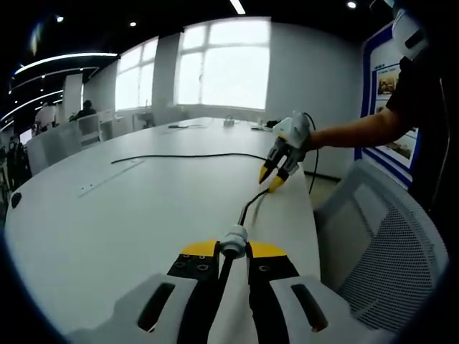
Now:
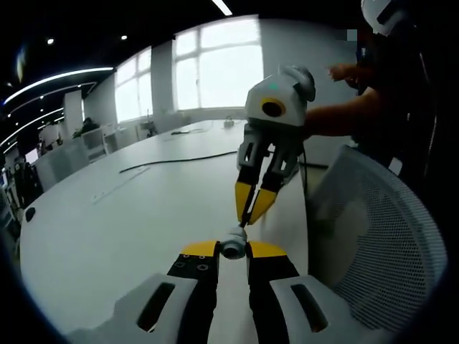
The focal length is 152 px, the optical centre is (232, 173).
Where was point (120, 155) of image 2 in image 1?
[114, 145]
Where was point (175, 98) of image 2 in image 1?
[176, 91]
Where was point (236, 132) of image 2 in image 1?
[235, 132]
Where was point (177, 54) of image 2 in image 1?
[184, 47]
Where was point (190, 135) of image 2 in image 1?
[188, 130]
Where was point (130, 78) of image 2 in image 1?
[133, 66]
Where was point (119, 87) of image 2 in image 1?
[121, 74]
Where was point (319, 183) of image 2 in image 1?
[327, 196]
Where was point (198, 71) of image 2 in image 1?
[202, 66]
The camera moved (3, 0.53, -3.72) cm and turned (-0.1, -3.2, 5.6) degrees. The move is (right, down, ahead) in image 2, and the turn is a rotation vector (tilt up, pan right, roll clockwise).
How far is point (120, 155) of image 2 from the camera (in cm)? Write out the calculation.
In image 1: (114, 145)
Lens distortion: too large to triangulate
Depth by eye ≈ 77.4 cm
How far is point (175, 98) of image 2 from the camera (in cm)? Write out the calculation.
In image 1: (176, 91)
Lens distortion: too large to triangulate
Depth by eye ≈ 262.3 cm
